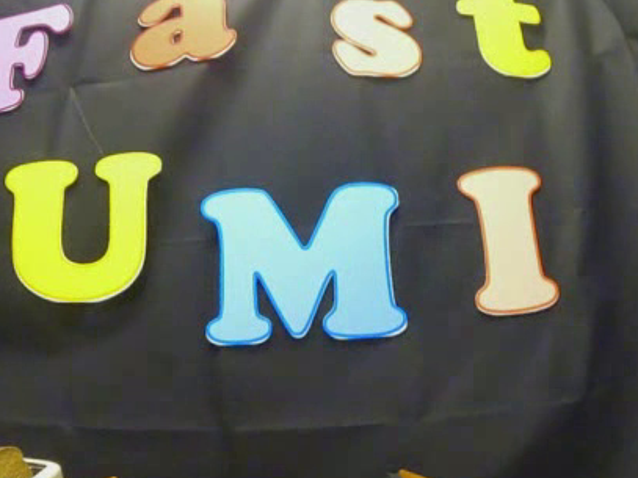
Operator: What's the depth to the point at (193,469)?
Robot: Approx. 82.3 centimetres.
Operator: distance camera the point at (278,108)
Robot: Approx. 96.8 centimetres.
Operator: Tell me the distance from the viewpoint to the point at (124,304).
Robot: Approx. 88.6 centimetres.
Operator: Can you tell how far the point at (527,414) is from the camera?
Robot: Approx. 82.0 centimetres.
